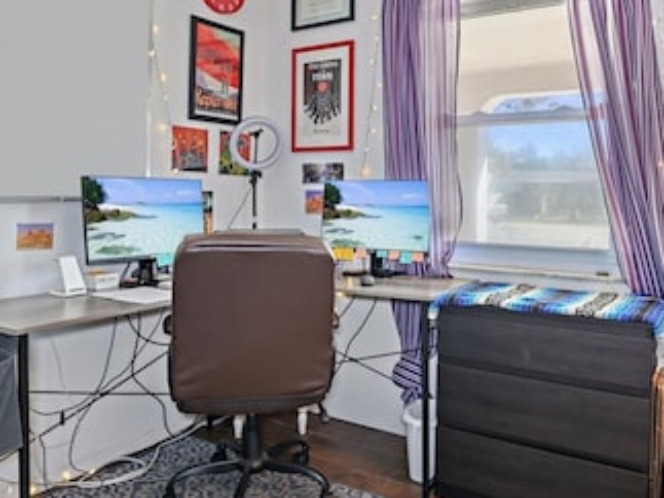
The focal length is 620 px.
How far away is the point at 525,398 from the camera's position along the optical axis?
2.24 m

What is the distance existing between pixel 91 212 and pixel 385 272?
4.31 ft

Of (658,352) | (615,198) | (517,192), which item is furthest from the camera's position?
(517,192)

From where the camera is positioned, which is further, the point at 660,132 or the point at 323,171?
the point at 323,171

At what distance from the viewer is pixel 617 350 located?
6.69 feet

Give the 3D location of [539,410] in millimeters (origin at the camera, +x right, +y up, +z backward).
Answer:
(758, -584, -2212)

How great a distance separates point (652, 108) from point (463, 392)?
4.35ft

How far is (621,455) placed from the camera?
2.05 metres

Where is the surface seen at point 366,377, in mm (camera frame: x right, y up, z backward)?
(201, -686, -3362)

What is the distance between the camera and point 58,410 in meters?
2.83

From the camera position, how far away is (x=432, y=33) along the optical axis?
9.42 ft

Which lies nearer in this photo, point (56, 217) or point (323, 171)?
point (56, 217)

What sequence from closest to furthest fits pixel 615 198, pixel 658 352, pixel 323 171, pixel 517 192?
1. pixel 658 352
2. pixel 615 198
3. pixel 517 192
4. pixel 323 171

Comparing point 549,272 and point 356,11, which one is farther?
point 356,11

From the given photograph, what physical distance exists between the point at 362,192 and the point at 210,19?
132 cm

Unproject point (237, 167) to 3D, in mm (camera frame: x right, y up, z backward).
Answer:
(-514, 459, -3551)

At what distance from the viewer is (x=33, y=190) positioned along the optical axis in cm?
267

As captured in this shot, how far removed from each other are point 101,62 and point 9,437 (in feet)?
5.38

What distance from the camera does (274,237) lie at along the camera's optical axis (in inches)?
86.9

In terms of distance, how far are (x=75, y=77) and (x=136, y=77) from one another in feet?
1.03

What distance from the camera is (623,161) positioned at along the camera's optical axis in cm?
237

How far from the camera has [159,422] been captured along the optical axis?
325cm

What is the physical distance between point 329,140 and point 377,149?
0.31m
